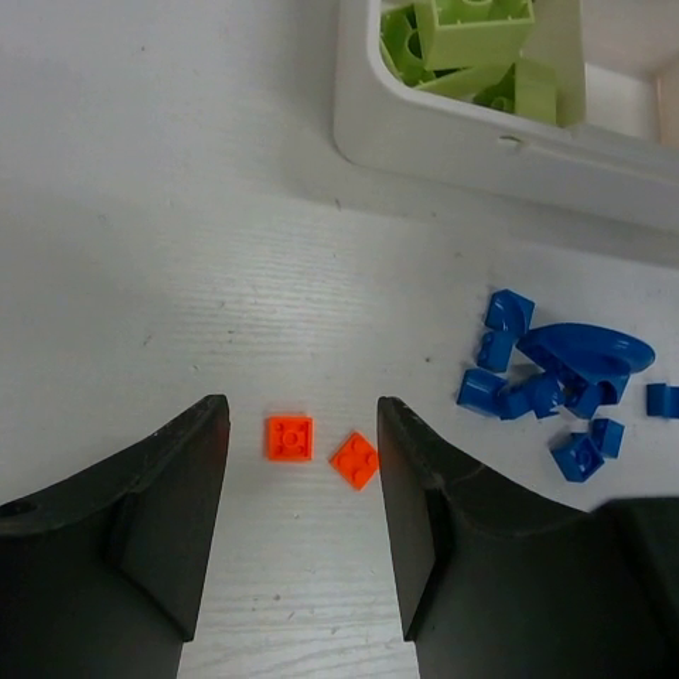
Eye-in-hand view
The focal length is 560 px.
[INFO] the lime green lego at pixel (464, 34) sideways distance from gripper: right: 47 mm
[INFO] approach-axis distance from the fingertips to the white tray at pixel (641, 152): 95 mm
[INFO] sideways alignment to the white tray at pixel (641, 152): right: 116 mm
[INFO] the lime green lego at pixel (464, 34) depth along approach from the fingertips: 100 mm
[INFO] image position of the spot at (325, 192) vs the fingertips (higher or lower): higher
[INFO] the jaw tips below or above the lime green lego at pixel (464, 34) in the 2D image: below
